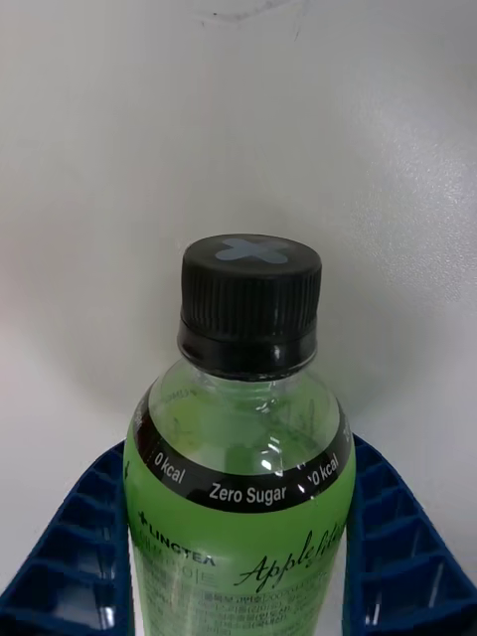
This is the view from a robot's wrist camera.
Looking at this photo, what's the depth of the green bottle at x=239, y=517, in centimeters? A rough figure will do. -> 10 centimeters.
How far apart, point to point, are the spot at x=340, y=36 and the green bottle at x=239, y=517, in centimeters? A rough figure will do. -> 12 centimeters.
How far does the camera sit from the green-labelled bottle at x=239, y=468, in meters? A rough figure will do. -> 0.10 meters.
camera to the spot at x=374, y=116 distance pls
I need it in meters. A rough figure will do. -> 0.09 meters.
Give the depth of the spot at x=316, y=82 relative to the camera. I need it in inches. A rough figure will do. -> 4 inches.
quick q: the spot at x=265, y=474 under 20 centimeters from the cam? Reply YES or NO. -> YES.
